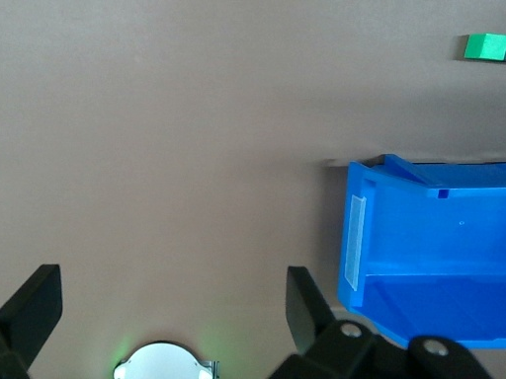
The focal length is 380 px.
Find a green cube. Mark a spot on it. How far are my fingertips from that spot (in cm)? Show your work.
Where the fingertips would meet: at (174, 290), depth ≈ 16.4 cm
Green cube: at (484, 47), depth ≈ 54.2 cm
Ahead = object depth - fingertip depth = 54.2 - 16.4 = 37.8 cm
Right of the fingertips ≈ 42.0 cm
Down from the fingertips ≈ -20.3 cm
Straight-line distance = sqrt(ahead^2 + right^2 + down^2) = sqrt(37.8^2 + 42.0^2 + (-20.3)^2) = 60.0 cm
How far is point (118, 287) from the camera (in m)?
0.69
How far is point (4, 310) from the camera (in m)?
0.12
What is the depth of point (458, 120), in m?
0.60
